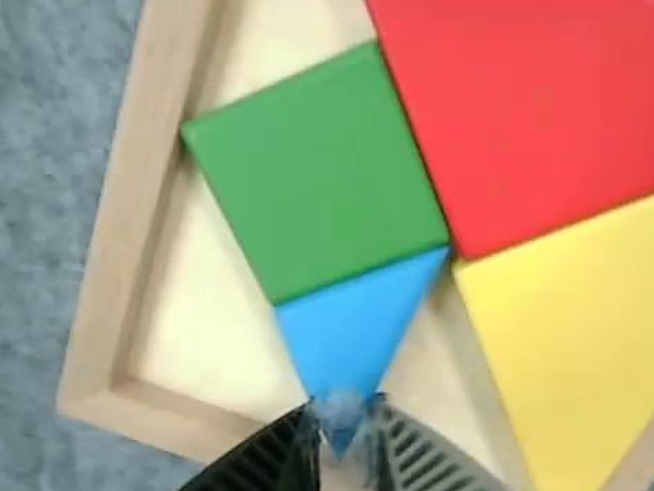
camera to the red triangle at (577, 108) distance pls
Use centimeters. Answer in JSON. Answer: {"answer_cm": 9.8}
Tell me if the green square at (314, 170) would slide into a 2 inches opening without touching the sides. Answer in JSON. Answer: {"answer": true}
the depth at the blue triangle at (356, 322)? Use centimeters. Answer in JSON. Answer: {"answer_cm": 11.4}
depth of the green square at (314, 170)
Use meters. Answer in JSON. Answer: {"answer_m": 0.105}
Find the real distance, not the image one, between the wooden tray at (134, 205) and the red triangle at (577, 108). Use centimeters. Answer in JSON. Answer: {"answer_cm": 7.7}
